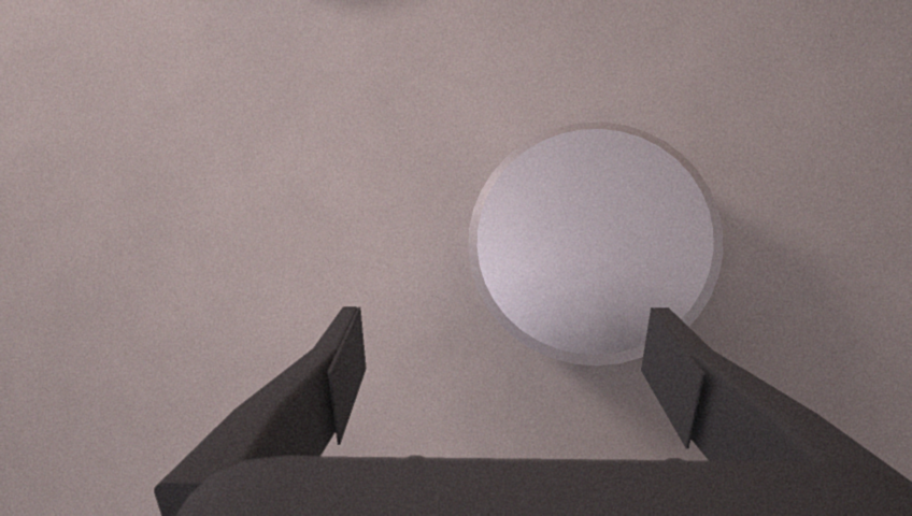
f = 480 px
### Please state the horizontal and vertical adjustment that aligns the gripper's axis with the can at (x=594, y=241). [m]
Right: 0.03 meters, up: 0.02 meters

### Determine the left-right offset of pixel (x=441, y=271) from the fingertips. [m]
Left: 0.02 meters

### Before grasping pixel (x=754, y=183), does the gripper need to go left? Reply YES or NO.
NO

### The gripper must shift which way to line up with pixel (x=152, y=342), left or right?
Left

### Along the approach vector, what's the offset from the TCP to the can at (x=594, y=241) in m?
0.03 meters

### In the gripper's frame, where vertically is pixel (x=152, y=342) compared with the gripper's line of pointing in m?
Down: 0.05 meters

